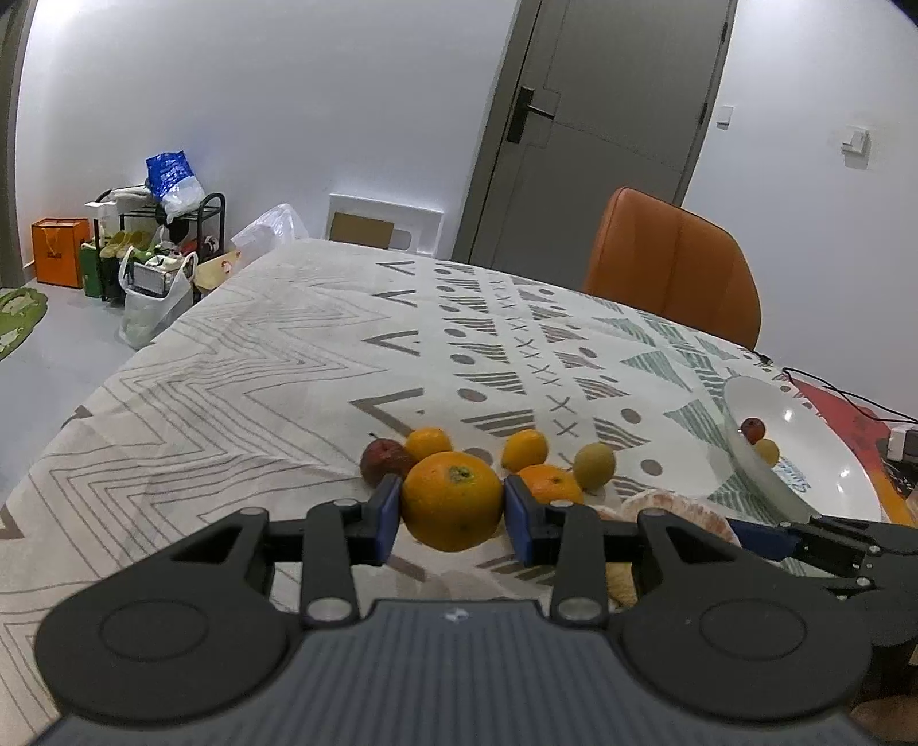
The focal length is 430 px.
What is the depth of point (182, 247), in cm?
146.7
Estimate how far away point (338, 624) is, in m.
0.057
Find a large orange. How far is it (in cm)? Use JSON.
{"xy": [451, 496], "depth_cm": 12.8}
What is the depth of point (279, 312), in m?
0.314
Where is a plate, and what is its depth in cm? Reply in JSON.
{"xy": [817, 475], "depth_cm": 29.6}
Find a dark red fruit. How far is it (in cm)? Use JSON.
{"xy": [753, 428], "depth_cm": 30.2}
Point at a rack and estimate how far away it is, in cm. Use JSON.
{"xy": [205, 210], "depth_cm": 142.9}
